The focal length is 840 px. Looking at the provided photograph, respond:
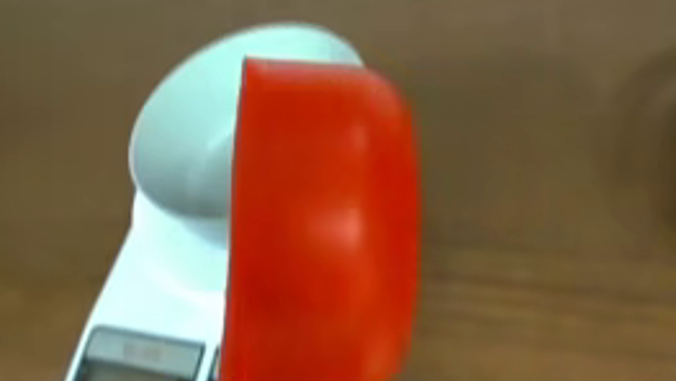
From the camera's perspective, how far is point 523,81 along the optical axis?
0.472m

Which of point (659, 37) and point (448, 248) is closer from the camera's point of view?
point (448, 248)

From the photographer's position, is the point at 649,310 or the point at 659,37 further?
the point at 659,37

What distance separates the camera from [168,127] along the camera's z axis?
16.57 inches

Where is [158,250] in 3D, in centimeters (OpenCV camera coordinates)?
(-9.3, 3.1, 42.3)

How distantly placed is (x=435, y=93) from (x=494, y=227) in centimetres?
10.0

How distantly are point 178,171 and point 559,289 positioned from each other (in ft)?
0.623

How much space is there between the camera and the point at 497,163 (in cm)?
44.3

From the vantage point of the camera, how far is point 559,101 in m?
0.457

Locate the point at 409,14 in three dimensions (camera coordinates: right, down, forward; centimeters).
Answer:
(4.4, -11.1, 53.1)

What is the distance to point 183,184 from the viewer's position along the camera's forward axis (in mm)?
419

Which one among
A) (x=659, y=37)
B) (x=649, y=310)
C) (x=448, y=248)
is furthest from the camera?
(x=659, y=37)

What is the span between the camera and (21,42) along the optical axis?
2.102 feet

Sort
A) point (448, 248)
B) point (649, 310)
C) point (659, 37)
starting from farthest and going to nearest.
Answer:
point (659, 37) > point (448, 248) > point (649, 310)

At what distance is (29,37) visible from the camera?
0.643 m

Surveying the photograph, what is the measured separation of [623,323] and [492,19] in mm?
210

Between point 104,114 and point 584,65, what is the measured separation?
0.306 metres

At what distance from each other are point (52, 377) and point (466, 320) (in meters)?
0.220

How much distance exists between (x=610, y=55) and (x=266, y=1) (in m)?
0.235

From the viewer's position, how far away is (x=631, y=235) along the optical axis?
398mm

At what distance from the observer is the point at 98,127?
1.808ft

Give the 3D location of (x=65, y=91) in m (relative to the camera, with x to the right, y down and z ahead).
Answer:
(-0.198, -0.072, 0.587)
